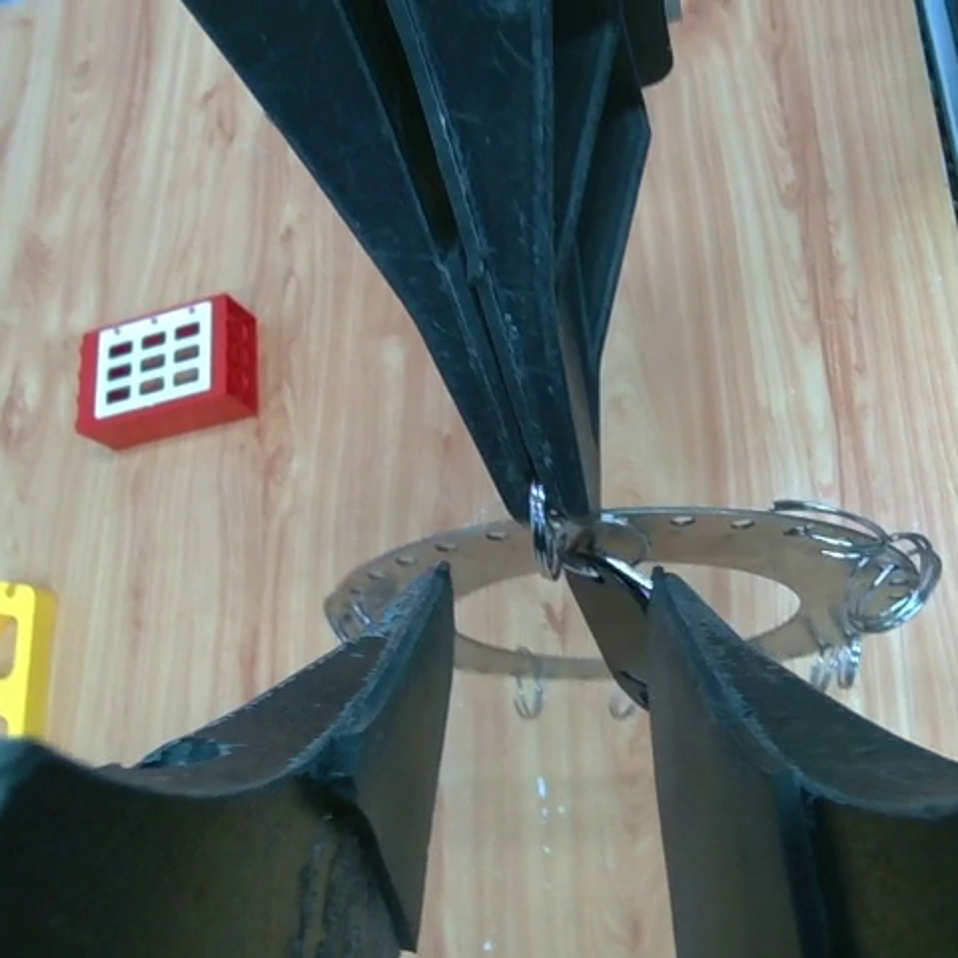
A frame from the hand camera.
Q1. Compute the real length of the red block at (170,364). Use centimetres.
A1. Maybe 10.3 centimetres.

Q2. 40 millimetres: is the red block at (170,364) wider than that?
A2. Yes

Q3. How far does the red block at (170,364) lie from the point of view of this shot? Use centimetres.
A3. The camera is 47.3 centimetres from the red block at (170,364).

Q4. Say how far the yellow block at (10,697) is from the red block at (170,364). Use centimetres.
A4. I'd say 19.8 centimetres.

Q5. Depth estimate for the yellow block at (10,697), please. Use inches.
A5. That's 18.0 inches.

